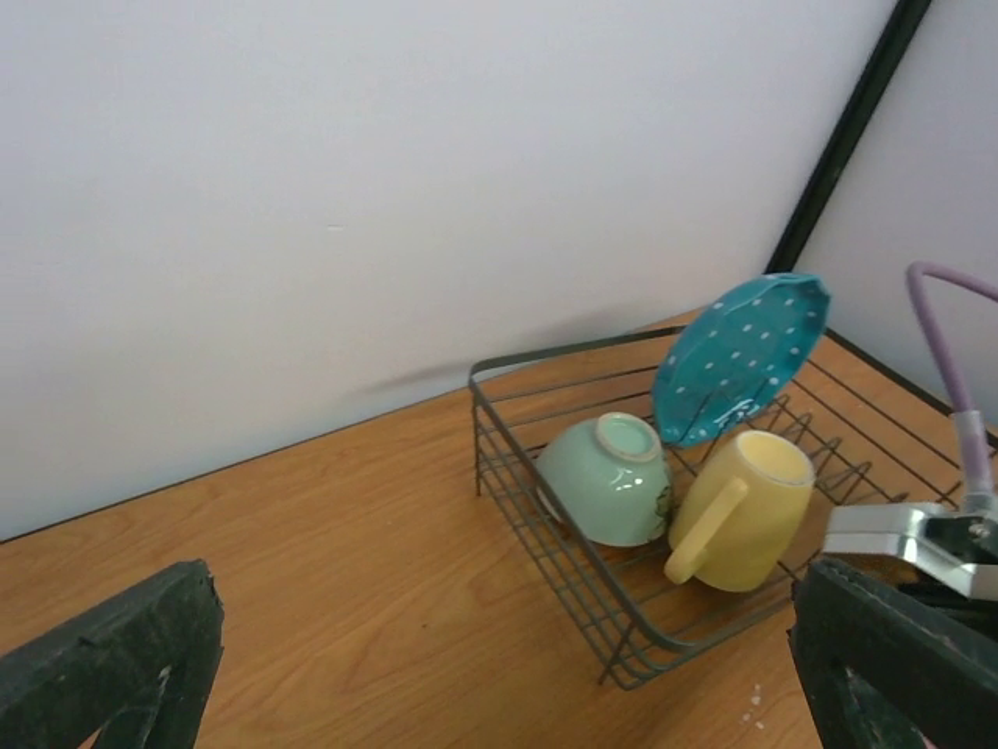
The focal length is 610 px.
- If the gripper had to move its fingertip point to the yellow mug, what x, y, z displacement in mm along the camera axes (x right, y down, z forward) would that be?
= [168, 61, 322]
